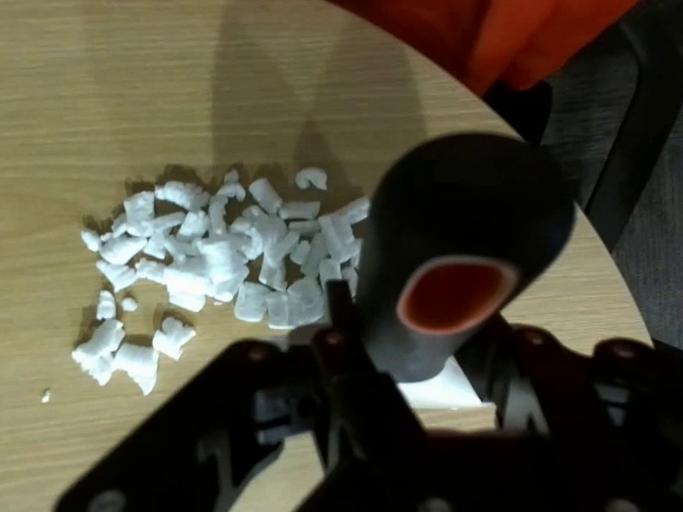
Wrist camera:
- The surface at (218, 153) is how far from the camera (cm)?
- 36.4 cm
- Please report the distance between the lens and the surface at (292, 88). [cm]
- 36.3 cm
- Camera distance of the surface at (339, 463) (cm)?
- 9.2 cm
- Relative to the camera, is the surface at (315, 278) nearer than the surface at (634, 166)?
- yes
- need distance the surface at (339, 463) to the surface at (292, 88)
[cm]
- 31.4 cm
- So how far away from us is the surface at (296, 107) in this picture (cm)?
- 36.4 cm
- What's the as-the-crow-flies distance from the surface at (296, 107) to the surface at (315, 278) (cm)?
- 12.1 cm
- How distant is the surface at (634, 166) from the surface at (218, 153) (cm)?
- 38.1 cm
